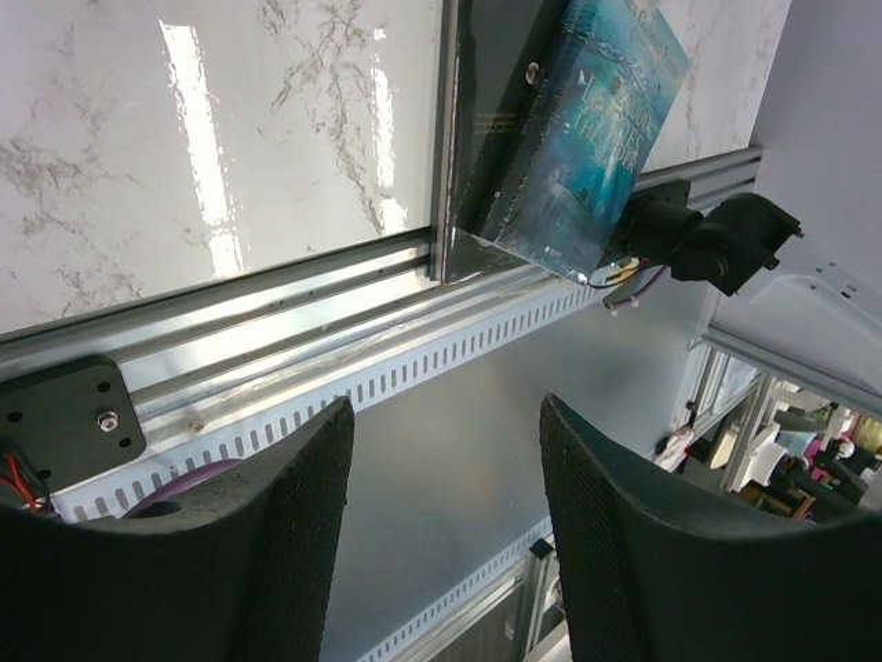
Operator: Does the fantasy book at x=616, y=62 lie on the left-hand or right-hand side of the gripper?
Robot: To grasp the fantasy book at x=616, y=62, the jaws have to slide right.
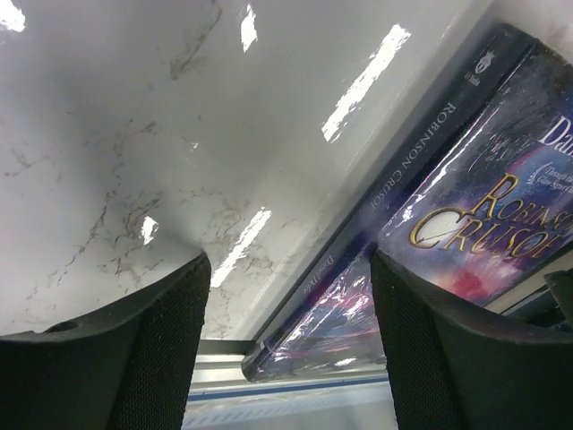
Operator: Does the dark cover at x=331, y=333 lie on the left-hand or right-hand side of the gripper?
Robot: To grasp the dark cover at x=331, y=333, the jaws have to slide right.
